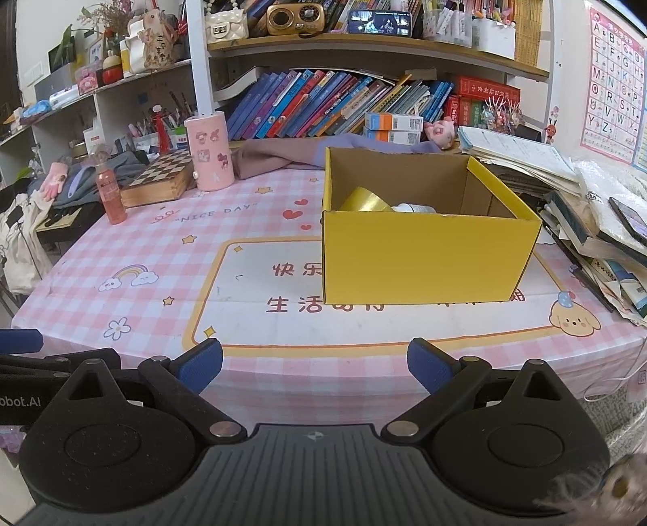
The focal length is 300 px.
Please report the distance between the lens and the counter at pixel 170,259.
Roughly 417mm
What is the distance between the camera and the surface at 548,253?
Roughly 399mm
Estimate how far from the lens the surface at 138,476 is.
Roughly 36mm
Find which of the surface at 487,390 and the surface at 142,154 lies farther from the camera.
The surface at 142,154
Estimate, in the real 3D scene, the distance from the surface at 487,390 to the surface at 142,154.
Roughly 951mm
Now find how far the counter at pixel 170,259 is from the surface at 129,164.
Roughly 441mm
What depth would a depth sensor at the camera report for the surface at 565,190?
Roughly 429mm
Which one's further back, the surface at 129,164 or the surface at 117,248?
The surface at 129,164
